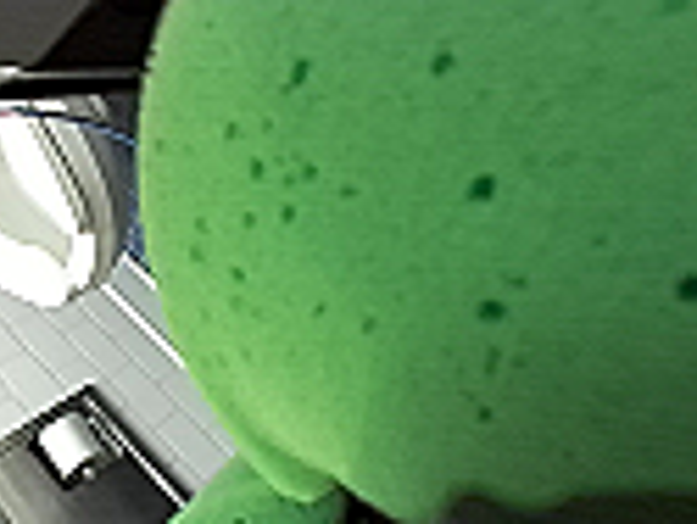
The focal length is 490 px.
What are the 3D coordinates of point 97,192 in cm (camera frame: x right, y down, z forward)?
(-32.7, -9.1, 61.3)

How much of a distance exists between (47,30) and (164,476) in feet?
3.275

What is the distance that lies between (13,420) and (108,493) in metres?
0.245

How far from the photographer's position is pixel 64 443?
0.918 meters

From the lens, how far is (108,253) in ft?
2.200

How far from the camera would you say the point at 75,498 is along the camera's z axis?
892mm

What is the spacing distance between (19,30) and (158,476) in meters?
0.992

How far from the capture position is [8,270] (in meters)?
0.741

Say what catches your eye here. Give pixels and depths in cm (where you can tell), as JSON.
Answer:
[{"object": "bright green sponge", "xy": [487, 242]}, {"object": "toilet", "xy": [8, 209], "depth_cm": 76.2}, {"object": "paper holder", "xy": [64, 454], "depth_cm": 90.6}]

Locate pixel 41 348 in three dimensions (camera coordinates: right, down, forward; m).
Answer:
(-0.684, 0.193, 1.038)

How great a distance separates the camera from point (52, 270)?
71.4cm

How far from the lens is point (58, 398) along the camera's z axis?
987 millimetres

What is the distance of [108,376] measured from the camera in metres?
1.049

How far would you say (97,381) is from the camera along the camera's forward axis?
103.3 centimetres
